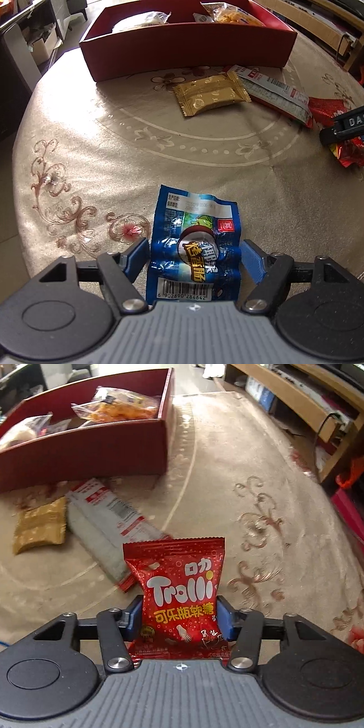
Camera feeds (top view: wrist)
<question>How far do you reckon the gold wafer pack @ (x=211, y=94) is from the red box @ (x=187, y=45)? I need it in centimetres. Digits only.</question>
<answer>7.8</answer>
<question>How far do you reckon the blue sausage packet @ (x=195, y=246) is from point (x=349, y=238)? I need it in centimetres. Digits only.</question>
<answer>15.7</answer>
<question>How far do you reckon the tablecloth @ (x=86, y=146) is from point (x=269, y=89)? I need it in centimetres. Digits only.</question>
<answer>21.6</answer>
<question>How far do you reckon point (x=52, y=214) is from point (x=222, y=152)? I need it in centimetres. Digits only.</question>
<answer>16.9</answer>
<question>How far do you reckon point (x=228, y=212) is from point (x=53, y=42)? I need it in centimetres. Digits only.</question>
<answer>97.7</answer>
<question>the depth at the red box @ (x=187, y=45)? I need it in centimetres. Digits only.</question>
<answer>21.6</answer>
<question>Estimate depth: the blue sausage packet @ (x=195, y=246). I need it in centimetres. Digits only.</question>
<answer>13.4</answer>
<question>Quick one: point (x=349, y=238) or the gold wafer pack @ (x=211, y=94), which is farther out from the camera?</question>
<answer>gold wafer pack @ (x=211, y=94)</answer>
